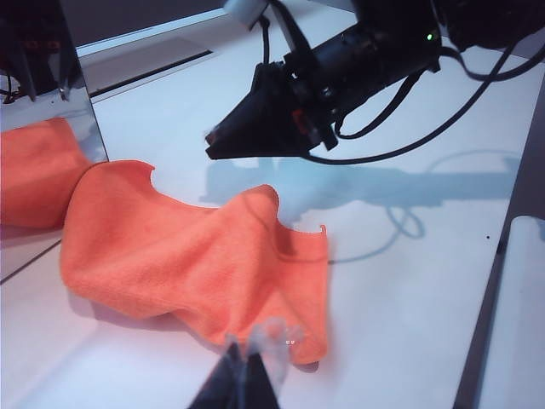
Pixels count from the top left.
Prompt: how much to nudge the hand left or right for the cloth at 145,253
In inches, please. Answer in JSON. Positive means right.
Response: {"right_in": -3.9}

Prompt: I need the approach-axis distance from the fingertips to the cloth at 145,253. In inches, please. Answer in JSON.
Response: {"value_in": 7.3}

